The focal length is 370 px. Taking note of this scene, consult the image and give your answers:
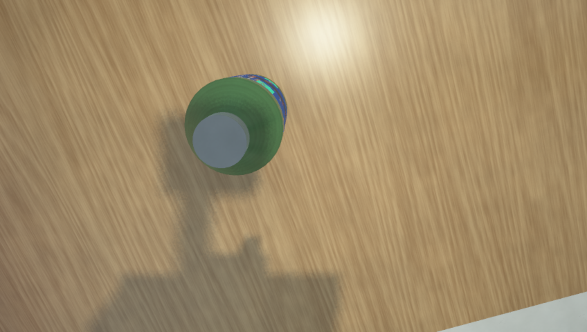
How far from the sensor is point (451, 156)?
0.364 m

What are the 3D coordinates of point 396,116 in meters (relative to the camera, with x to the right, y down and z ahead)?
(0.099, -0.047, 0.355)

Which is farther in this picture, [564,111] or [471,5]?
[564,111]

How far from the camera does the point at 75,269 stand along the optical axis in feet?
1.317

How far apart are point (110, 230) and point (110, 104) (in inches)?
5.25

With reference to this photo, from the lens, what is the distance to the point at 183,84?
349 millimetres

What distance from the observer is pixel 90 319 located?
41.8 cm

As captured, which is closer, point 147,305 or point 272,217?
point 272,217

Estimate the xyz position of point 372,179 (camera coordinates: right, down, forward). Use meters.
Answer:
(0.079, 0.014, 0.371)

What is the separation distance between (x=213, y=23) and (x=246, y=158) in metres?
0.166

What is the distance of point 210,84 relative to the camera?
0.241m

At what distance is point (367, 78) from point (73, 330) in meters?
0.426

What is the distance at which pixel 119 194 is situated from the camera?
0.378 metres

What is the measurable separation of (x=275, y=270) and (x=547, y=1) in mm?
363

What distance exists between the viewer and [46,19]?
1.098 ft

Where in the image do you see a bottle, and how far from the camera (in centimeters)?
(235, 127), 20.2 centimeters

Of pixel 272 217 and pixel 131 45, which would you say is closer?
pixel 131 45

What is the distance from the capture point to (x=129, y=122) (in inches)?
14.12
